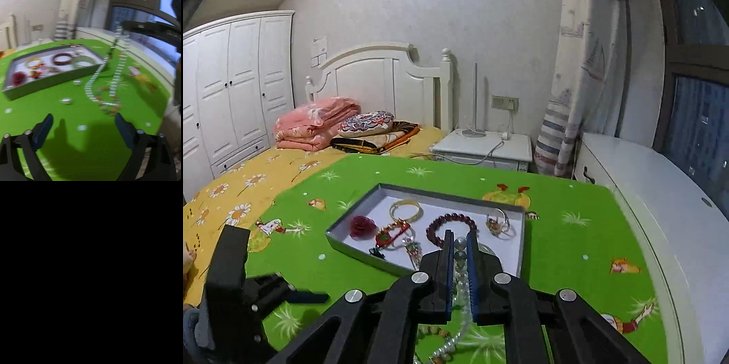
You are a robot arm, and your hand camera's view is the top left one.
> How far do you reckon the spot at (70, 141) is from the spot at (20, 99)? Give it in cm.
13.9 centimetres
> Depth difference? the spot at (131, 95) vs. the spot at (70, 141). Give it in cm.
9.4 centimetres
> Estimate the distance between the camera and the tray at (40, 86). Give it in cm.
16.4 centimetres
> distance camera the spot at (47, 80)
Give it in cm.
16.6 centimetres
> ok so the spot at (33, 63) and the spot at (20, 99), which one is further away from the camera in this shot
the spot at (33, 63)
